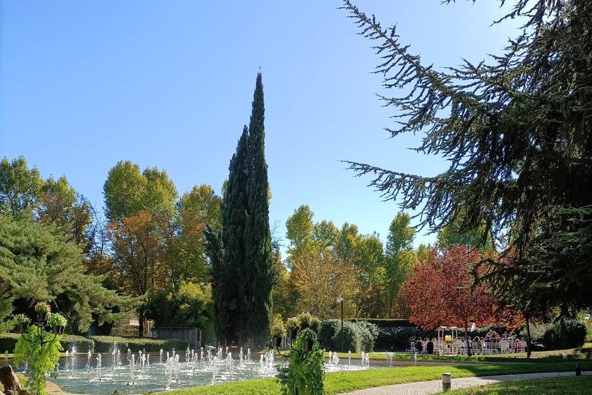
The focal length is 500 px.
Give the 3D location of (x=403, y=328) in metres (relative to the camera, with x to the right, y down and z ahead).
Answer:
(6.11, 7.44, 28.27)

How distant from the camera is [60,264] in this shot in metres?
18.5

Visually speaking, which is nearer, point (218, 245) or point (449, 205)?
point (449, 205)

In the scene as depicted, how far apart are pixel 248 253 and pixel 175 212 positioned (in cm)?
1710

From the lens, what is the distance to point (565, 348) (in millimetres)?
21734

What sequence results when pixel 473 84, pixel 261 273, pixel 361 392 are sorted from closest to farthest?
pixel 473 84 < pixel 361 392 < pixel 261 273

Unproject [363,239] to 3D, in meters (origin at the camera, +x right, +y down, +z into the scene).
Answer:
(6.11, 3.82, 45.00)

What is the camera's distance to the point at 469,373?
474 inches

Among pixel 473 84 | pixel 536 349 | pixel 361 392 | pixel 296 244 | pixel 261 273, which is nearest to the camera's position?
pixel 473 84

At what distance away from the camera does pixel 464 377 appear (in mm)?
11680

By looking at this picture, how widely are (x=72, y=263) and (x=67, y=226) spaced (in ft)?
10.5

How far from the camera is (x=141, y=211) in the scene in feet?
111

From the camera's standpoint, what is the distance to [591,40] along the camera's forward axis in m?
5.89

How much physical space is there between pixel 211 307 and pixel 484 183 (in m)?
23.7

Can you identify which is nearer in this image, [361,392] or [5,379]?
[5,379]

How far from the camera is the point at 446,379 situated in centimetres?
907

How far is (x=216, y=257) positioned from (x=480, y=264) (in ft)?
71.4

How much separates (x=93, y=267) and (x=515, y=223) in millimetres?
30577

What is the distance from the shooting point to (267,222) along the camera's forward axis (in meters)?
28.0

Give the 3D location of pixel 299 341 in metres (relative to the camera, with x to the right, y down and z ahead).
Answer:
(0.04, 1.79, 6.17)

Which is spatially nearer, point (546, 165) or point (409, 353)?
point (546, 165)

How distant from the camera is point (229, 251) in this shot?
27.5 metres

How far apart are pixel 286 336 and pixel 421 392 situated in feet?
54.6
